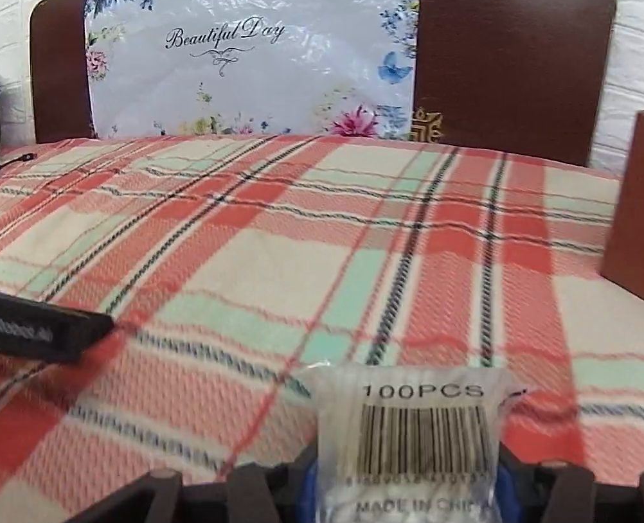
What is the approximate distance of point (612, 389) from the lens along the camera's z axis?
0.551 ft

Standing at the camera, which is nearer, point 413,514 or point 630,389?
point 413,514

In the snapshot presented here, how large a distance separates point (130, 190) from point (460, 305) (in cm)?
30.7

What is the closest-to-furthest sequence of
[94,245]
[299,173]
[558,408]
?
1. [558,408]
2. [94,245]
3. [299,173]

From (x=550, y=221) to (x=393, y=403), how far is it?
0.858 feet

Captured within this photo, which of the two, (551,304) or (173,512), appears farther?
(551,304)

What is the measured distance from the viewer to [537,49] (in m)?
0.435

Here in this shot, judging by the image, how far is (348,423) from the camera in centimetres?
11.5

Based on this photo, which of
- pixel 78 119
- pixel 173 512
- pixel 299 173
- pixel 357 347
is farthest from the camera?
pixel 78 119

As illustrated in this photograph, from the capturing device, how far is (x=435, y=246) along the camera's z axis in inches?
11.39

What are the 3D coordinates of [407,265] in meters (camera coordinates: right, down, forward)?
(0.048, 0.002, 0.270)

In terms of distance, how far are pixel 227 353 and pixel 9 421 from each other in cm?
10.5

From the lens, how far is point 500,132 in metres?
0.487

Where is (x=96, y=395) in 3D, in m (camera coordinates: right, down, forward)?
(-0.096, 0.051, 0.179)

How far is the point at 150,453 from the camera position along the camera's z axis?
0.153 meters

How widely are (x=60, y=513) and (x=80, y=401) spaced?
56mm

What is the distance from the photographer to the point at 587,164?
18.25 inches

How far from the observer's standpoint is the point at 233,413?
0.563 ft

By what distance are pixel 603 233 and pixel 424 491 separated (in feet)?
0.924

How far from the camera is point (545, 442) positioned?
5.84 inches

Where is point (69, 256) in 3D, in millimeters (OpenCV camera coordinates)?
(-174, -9, 296)

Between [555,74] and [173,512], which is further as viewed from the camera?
[555,74]

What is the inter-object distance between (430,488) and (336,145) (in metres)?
0.420
